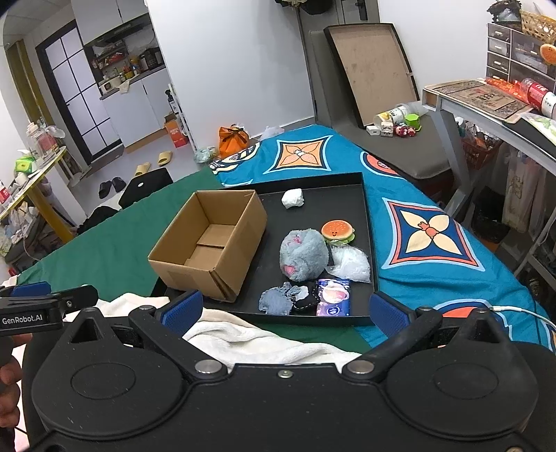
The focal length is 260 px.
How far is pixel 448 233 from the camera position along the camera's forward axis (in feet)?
1.378

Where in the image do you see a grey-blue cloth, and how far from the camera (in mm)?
(276, 301), 391 mm

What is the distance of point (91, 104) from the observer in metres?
2.163

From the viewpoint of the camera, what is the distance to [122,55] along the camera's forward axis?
76.55 inches

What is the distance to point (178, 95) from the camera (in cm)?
135.1

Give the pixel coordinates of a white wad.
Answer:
(293,198)

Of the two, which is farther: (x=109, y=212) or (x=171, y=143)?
(x=171, y=143)

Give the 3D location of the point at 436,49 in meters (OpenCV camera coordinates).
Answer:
(0.548, -0.651, 0.646)

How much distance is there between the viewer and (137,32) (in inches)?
73.98

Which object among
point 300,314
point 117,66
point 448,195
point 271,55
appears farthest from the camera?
point 117,66

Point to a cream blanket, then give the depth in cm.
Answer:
[250, 341], 33.5 cm

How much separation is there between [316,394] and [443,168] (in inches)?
28.68

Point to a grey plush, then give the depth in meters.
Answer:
(304, 256), 0.391 meters

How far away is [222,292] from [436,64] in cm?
101.3

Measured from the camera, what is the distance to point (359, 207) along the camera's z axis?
518 millimetres

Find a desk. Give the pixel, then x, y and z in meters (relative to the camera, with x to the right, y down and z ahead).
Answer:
(453, 110), at (0.310, -0.219, 0.366)

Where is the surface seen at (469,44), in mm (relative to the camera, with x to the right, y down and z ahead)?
(599, -598, 510)

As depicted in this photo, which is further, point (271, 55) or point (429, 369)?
point (271, 55)

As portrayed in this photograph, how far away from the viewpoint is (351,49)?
74.5 centimetres

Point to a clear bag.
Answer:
(349, 264)

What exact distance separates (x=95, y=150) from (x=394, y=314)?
3613mm

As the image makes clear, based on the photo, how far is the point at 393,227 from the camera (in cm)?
46.3

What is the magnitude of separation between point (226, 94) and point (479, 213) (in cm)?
150.8
